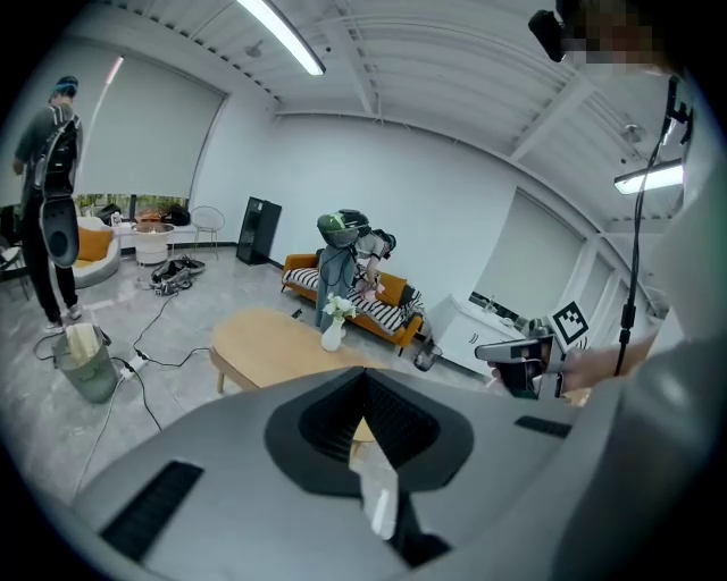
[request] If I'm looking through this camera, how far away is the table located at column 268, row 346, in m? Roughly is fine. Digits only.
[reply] 0.8
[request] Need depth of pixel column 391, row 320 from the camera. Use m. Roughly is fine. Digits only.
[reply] 1.8
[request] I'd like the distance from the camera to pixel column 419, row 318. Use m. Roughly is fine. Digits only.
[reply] 1.6
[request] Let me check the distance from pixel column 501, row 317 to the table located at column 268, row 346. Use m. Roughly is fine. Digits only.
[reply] 2.8
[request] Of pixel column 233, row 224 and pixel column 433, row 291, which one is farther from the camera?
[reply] pixel column 233, row 224
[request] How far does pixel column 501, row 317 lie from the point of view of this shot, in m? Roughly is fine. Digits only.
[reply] 2.1
